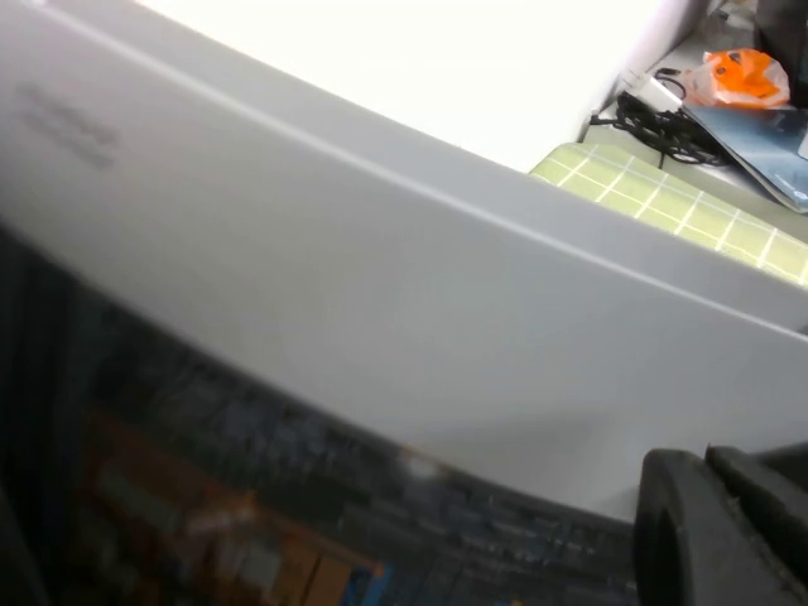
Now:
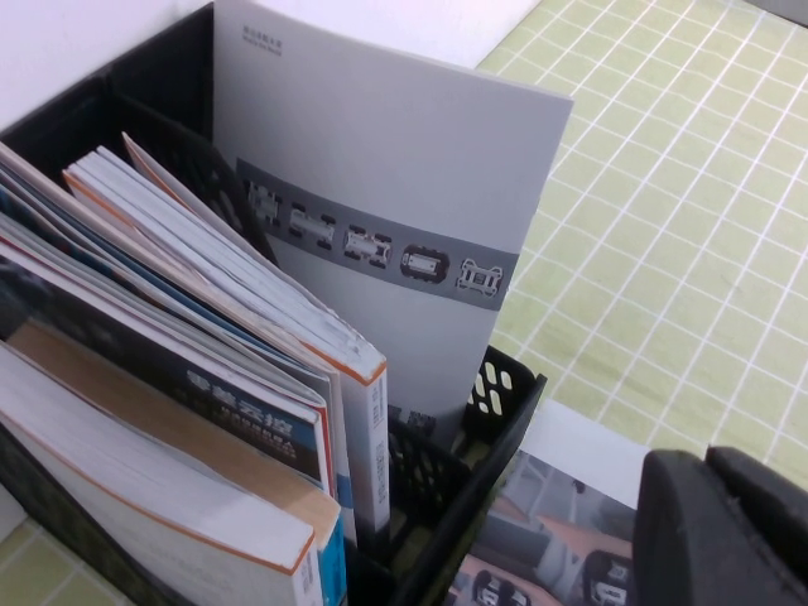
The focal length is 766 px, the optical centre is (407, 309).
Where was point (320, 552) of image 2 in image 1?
out of view
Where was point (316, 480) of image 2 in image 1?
out of view
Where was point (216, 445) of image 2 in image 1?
out of view
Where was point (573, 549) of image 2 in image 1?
out of view
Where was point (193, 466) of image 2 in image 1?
out of view
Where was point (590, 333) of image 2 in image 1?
out of view
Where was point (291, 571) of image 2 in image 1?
out of view
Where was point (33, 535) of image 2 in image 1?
out of view
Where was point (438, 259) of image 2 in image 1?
out of view
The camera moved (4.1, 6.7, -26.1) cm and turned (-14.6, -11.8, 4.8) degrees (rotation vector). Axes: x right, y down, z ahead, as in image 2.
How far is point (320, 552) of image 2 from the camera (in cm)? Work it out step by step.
Same point in image 1: out of view, so can't triangulate
Estimated depth ~ 27.4 cm
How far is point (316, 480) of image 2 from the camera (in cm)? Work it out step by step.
Same point in image 1: out of view, so can't triangulate
Estimated depth ~ 28.1 cm
